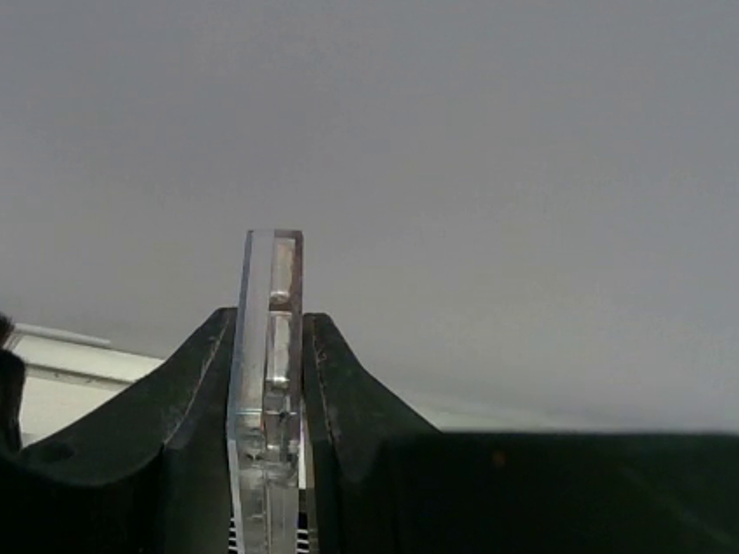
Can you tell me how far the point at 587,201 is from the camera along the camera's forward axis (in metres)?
0.346

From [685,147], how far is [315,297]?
0.687 ft

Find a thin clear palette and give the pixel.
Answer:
(269,277)

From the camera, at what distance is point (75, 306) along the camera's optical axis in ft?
1.352

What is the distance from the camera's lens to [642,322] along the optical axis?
432mm

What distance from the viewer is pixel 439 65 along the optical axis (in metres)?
0.279

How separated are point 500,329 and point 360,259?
0.366 ft

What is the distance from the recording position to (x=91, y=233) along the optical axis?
35.9 centimetres

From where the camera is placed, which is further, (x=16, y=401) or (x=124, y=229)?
(x=124, y=229)

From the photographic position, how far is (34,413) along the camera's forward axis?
1.297 ft

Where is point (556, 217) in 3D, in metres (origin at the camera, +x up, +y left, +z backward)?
(0.030, -0.093, -0.355)

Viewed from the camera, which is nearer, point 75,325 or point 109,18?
point 109,18

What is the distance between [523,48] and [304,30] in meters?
0.087

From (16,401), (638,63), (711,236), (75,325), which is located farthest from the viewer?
(75,325)

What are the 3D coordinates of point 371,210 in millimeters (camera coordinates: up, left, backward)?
(34, 0, -348)

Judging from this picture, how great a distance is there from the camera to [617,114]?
30.2 cm

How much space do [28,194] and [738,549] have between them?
36.1cm

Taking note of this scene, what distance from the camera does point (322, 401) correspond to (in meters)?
0.094
